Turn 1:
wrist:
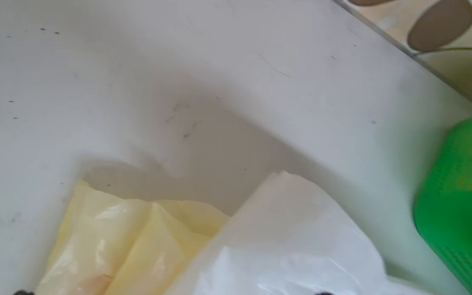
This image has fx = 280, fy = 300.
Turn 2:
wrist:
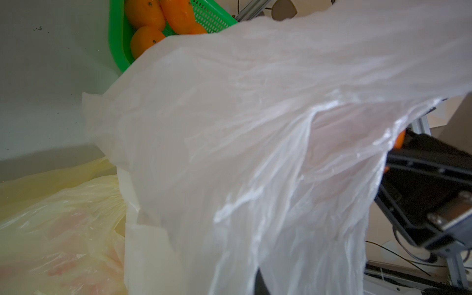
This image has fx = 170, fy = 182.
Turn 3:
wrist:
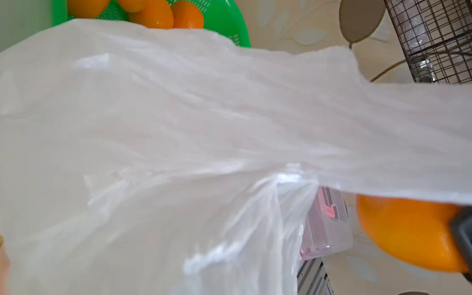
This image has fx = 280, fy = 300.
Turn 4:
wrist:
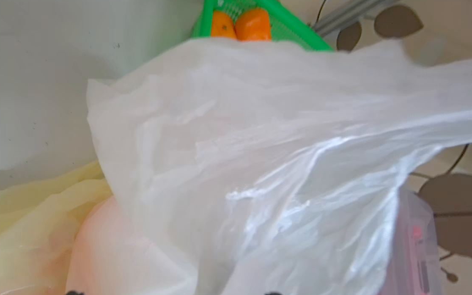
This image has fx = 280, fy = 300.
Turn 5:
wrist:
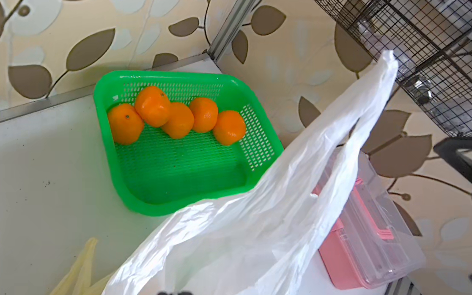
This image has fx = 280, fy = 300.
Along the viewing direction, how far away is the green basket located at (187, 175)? 58.1 centimeters
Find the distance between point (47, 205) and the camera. 40.1 centimeters
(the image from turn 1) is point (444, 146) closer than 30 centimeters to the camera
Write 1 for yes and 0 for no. 0
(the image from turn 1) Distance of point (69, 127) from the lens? 23.6 centimeters
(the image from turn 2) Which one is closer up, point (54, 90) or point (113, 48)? point (54, 90)
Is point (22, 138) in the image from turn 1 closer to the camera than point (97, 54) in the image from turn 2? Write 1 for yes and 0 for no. 1
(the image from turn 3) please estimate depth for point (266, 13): 71.3 centimeters
